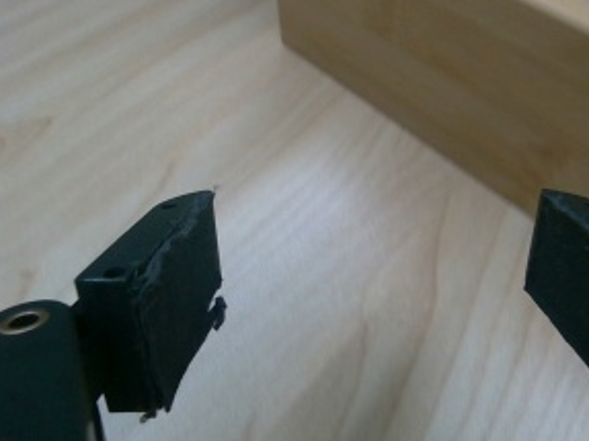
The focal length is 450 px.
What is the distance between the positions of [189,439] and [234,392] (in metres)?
0.02

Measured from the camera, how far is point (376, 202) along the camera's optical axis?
173mm

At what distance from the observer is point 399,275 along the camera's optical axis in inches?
6.10

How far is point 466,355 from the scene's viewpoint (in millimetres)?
138

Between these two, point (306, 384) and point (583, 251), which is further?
point (306, 384)

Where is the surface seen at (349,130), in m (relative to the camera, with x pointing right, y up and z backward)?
(0.025, 0.039, -0.195)

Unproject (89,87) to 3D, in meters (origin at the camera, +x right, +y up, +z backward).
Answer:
(-0.095, 0.062, -0.220)

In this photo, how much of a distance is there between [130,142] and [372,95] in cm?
10.7

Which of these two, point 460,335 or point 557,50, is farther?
point 460,335

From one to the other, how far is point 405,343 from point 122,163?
135 mm

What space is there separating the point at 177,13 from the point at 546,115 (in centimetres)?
19.9

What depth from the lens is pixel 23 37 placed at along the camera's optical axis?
24.4 centimetres

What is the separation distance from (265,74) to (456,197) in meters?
0.11

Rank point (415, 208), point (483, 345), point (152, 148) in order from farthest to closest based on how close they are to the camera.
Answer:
point (152, 148) → point (415, 208) → point (483, 345)

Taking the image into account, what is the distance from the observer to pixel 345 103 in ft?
0.67

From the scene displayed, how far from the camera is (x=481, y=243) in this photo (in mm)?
159

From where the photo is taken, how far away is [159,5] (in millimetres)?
255

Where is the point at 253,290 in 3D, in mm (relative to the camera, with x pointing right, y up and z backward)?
(-14, -24, -157)

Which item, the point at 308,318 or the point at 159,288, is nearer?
the point at 159,288

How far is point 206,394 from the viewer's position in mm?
139

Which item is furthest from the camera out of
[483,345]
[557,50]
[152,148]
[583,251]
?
[152,148]

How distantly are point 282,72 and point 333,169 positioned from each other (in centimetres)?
6.5

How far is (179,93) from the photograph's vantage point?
21.5 cm
